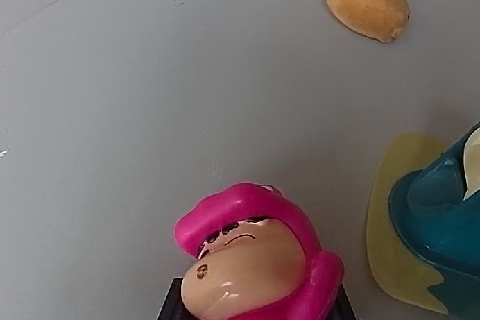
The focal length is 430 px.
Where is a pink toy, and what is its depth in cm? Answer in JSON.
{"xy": [262, 282], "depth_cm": 9.5}
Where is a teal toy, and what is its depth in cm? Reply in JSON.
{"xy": [478, 214], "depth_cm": 12.3}
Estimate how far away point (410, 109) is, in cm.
18.4
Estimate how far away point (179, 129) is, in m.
0.16
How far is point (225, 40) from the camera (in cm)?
19.1
